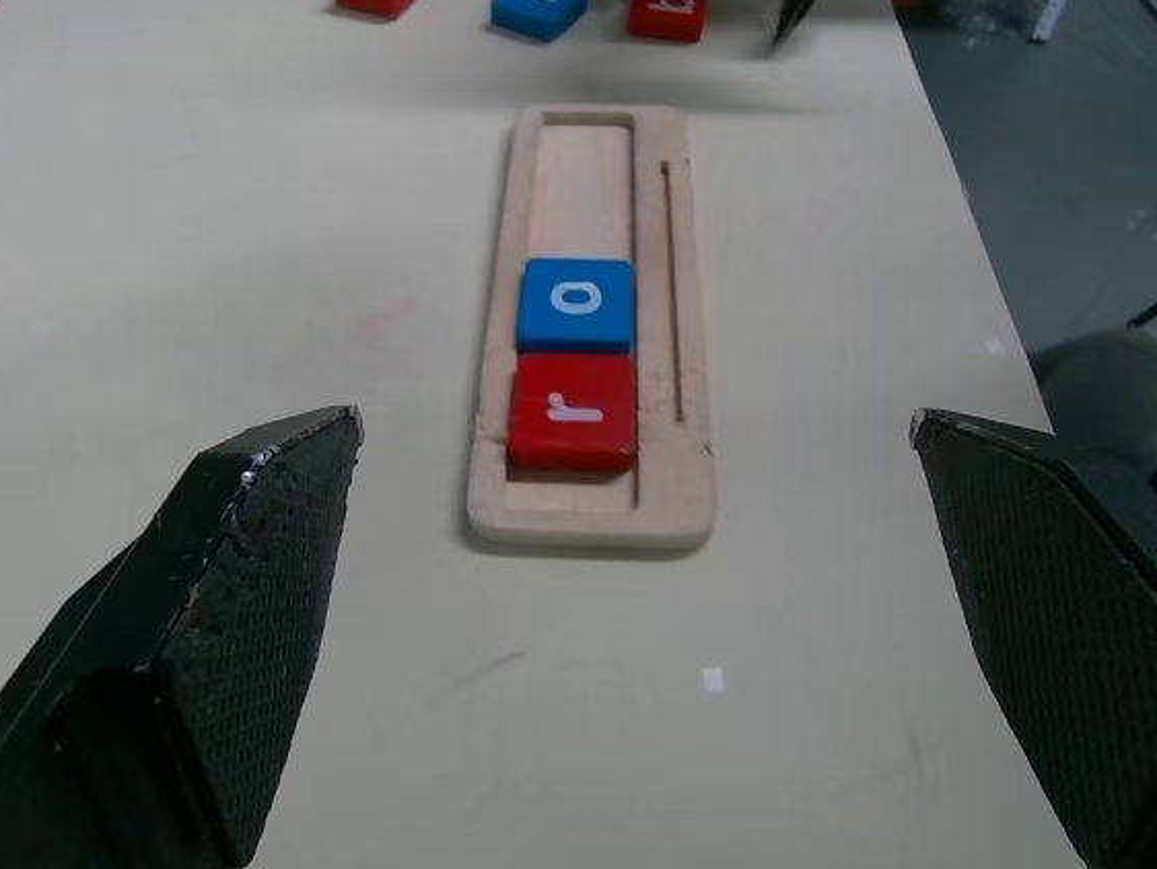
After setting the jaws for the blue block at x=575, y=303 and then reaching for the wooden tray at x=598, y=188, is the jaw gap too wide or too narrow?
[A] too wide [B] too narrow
[B]

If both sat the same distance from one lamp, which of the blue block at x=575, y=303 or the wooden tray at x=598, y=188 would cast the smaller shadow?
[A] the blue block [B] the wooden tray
[A]

